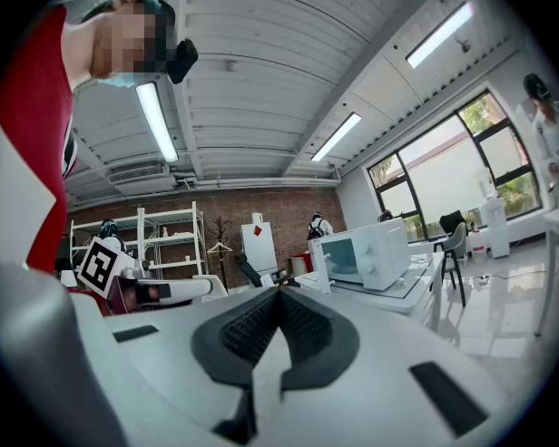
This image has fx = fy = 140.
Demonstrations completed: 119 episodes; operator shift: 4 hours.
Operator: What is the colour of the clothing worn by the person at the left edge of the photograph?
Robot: Red and white
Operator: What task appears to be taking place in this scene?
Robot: A person appears to be operating or demonstrating a hand-held gripper in an indoor workspace, although the exact task is unclear.
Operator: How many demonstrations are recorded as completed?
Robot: 119 episodes
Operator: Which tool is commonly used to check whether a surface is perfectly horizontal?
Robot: A spirit level
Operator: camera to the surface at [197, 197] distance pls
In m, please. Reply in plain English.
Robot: 2.67m from the camera.
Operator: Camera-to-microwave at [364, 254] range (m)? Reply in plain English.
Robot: About 0.46m from the camera.
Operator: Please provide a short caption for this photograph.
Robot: Gripper view of a bright workspace
